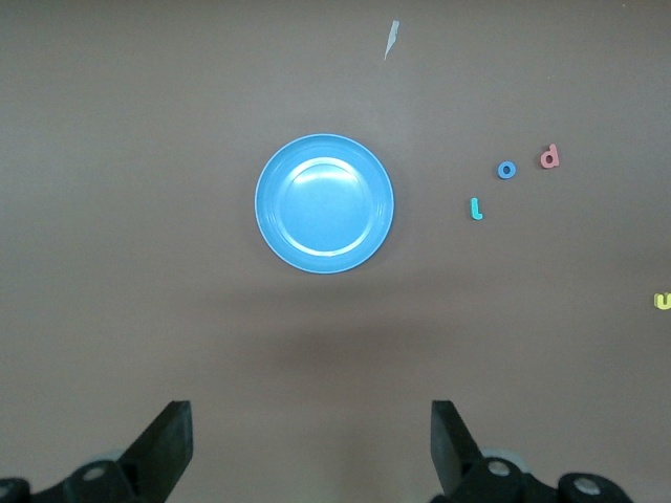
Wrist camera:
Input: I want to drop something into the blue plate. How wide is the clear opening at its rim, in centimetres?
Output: 18.6cm.
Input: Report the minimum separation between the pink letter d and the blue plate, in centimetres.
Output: 21.8cm.
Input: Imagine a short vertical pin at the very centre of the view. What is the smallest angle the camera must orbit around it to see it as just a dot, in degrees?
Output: 8°.
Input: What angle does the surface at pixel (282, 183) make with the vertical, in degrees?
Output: 75°.
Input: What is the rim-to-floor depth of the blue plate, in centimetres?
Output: 1.8cm.
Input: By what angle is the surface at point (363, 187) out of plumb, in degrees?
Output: 79°.
